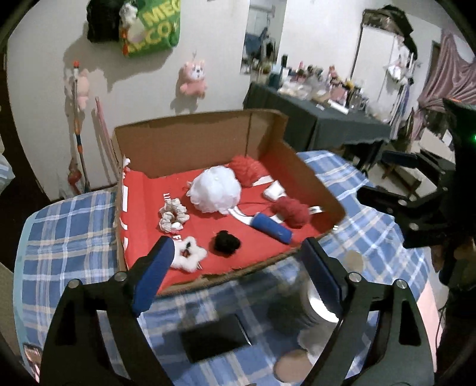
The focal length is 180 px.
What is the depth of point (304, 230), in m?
0.325
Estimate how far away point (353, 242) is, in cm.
31.4
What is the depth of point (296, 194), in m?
0.379
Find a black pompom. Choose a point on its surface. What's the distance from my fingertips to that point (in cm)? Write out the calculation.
Where the fingertips would meet: pixel (236, 237), depth ~ 13.1 cm
Black pompom: pixel (227, 243), depth ~ 25.7 cm
Ahead = object depth - fingertip depth = 25.7 - 13.1 = 12.6 cm
Right of the fingertips ~ -1.3 cm
Down from the fingertips ~ 4.3 cm
Total distance = sqrt(ahead**2 + right**2 + down**2) = sqrt(12.6**2 + (-1.3)**2 + 4.3**2) = 13.4 cm
